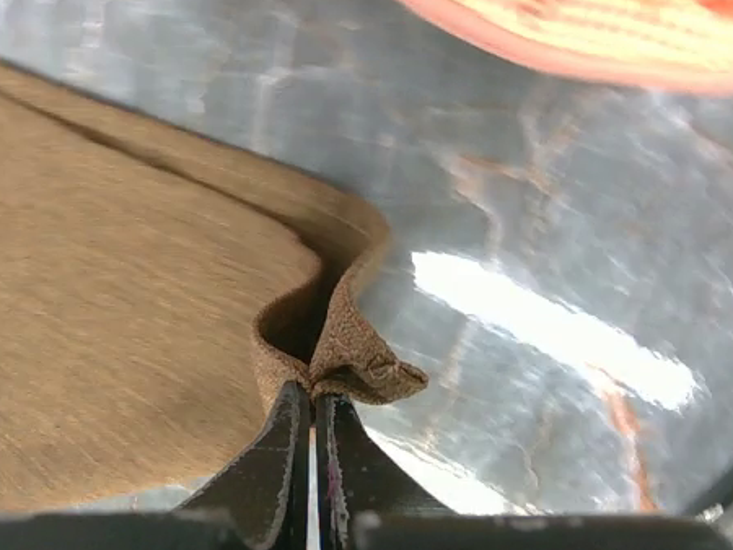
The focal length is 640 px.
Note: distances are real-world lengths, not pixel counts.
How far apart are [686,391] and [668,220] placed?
0.171 ft

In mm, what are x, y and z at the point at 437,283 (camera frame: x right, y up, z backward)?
(21, -3, -192)

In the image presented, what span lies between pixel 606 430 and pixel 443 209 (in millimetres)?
86

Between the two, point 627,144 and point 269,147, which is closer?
point 627,144

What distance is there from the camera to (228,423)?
0.757ft

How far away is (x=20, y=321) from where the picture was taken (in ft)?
0.777

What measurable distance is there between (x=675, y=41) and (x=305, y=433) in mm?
112

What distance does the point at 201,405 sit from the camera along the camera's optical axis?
23.2cm

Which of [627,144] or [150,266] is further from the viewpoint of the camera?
[150,266]

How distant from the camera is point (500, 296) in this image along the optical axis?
0.189m

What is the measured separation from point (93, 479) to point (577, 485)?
193mm

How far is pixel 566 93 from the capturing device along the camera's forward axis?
164 mm

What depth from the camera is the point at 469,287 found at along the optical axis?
0.190 m

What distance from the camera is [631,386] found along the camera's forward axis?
7.49 inches

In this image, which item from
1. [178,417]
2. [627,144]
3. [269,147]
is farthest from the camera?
[178,417]

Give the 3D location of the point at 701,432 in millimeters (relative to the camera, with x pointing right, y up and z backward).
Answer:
(98, -46, -190)

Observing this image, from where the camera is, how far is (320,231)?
0.194m

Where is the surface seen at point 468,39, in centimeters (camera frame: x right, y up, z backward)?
(2.3, 5.4, -15.2)

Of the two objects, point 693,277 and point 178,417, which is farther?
point 178,417

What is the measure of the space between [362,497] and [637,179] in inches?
4.84

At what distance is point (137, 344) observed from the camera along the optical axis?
22.8cm

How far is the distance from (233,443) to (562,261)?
13.4cm

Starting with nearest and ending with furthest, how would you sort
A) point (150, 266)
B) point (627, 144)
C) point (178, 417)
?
point (627, 144) → point (150, 266) → point (178, 417)
